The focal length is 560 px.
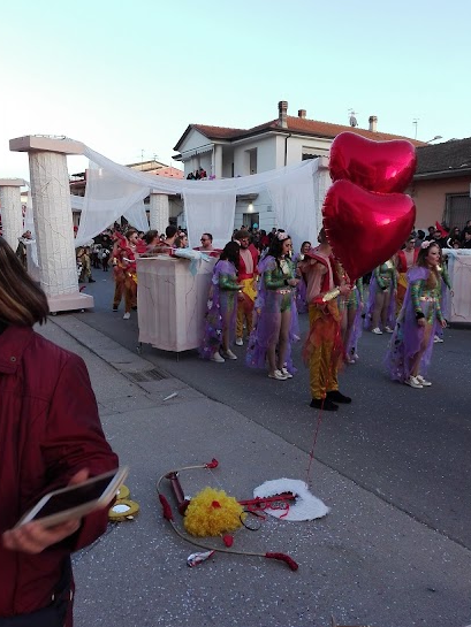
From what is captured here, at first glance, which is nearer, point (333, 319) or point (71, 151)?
point (333, 319)

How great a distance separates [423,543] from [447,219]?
18949 mm

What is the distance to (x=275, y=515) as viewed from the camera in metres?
3.38

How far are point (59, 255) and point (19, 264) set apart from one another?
30.9 feet

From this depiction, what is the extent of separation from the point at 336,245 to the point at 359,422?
1973 mm

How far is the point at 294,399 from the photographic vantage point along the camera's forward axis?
5700 millimetres

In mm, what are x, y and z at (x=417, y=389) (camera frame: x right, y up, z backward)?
(2005, -837, -6111)

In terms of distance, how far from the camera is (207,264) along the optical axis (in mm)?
7431

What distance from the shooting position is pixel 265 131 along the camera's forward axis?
28160 millimetres

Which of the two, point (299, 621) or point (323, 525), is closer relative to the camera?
point (299, 621)

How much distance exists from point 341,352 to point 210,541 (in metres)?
2.70

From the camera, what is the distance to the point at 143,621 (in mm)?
2490

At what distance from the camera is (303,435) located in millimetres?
4670

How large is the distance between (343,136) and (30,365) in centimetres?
296

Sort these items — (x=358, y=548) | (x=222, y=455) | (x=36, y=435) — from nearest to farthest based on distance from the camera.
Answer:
1. (x=36, y=435)
2. (x=358, y=548)
3. (x=222, y=455)

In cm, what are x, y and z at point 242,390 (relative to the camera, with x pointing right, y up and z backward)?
(7, -83, -597)

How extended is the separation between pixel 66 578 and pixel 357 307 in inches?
229

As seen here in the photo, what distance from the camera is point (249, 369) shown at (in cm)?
689

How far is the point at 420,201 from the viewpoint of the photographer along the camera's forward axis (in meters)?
21.2

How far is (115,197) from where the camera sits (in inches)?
426

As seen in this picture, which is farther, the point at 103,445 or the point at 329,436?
the point at 329,436

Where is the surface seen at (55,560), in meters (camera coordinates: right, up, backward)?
(-0.44, -0.61, -1.37)

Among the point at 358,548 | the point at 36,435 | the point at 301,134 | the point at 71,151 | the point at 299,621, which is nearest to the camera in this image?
the point at 36,435
